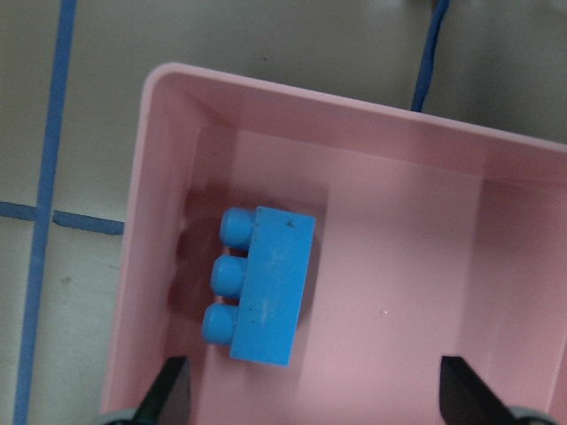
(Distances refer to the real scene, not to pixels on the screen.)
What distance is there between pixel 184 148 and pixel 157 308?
0.103 m

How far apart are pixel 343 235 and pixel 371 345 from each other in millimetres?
85

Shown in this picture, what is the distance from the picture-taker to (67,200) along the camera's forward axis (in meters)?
0.285

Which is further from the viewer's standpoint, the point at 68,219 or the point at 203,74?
the point at 68,219

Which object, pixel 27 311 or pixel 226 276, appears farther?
pixel 27 311

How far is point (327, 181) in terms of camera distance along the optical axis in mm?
293

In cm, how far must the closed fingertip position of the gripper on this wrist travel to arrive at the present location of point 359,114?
11.4

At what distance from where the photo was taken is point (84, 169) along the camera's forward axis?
0.284 m

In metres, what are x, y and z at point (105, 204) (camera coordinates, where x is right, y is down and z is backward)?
(-0.126, -0.007, -0.287)

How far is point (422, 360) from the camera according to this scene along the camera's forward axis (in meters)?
0.309

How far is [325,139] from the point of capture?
26.9 centimetres

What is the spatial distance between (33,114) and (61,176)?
4.5cm

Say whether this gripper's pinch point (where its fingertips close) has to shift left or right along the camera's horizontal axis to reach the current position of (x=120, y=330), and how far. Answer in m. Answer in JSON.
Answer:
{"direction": "left", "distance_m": 0.091}

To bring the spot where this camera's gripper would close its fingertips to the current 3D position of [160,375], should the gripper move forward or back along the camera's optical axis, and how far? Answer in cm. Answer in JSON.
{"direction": "back", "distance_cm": 3.2}

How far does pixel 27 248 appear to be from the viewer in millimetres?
287

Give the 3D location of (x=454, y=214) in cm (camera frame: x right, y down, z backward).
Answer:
(12.3, 0.0, -30.1)

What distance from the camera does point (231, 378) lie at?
30.0 centimetres

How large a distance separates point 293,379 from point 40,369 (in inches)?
7.20

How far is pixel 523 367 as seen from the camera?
1.033 ft

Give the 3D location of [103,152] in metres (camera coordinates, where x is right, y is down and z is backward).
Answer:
(-0.126, -0.043, -0.284)

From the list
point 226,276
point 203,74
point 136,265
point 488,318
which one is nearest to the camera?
point 203,74

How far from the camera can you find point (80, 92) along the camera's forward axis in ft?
0.917

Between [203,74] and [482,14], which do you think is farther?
[482,14]

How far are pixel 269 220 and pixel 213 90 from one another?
3.57 inches

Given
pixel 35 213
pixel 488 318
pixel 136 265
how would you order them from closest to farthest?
pixel 136 265 → pixel 35 213 → pixel 488 318

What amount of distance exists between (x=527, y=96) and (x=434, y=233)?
0.397 feet

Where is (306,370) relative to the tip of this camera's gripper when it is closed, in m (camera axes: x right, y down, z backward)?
(0.003, 0.058, -0.143)
